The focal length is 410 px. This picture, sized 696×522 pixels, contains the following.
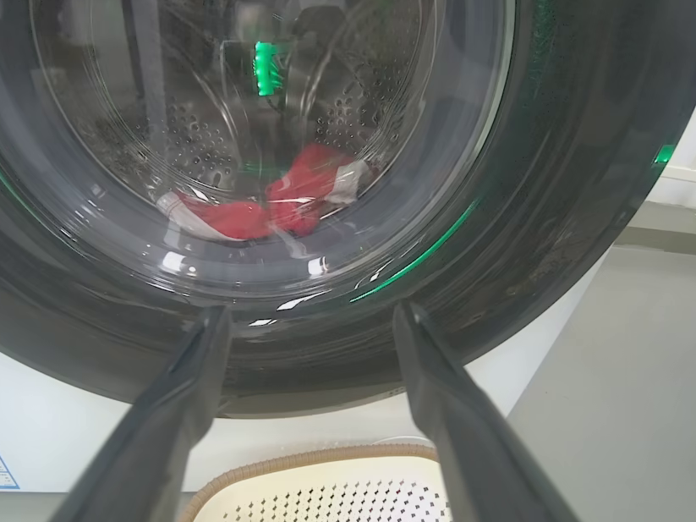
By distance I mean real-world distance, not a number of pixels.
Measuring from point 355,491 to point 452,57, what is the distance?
418 millimetres

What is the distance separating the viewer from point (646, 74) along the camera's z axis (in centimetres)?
23.0

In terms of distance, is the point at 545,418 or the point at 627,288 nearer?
the point at 545,418

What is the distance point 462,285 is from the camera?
0.992 feet

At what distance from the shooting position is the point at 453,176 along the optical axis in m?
0.310

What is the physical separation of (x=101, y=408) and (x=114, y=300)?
0.481ft

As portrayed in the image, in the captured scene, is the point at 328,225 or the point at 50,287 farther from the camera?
the point at 328,225

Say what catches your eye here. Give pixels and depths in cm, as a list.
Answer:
- perforated drum (354, 96): 34.2 cm
- clothes (278, 203): 37.2 cm
- washing machine door (574, 164): 25.8 cm

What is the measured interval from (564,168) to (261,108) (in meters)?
0.227

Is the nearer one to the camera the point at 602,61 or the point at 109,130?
the point at 602,61

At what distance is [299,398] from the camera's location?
1.060ft

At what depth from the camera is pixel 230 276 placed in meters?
0.334

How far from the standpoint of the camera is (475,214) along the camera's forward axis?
0.288 m

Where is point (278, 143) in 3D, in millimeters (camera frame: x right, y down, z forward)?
(-61, -101, 360)

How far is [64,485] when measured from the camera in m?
0.418

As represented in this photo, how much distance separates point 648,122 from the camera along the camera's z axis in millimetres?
242

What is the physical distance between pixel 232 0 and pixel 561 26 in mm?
212

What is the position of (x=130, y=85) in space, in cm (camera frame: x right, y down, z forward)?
(-16.7, -13.5, 30.8)
